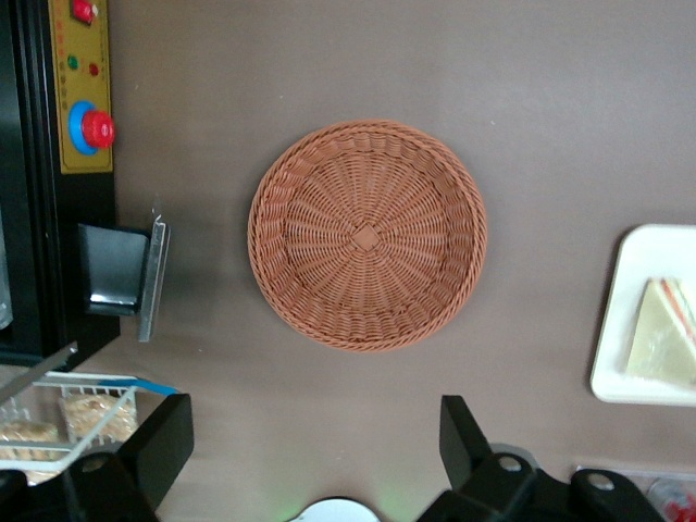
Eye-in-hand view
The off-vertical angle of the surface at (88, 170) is 2 degrees.
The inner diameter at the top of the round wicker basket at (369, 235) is 0.27 m.
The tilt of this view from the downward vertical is 16 degrees.
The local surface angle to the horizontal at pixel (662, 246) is 1 degree.
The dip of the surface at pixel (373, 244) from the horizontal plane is 3 degrees.
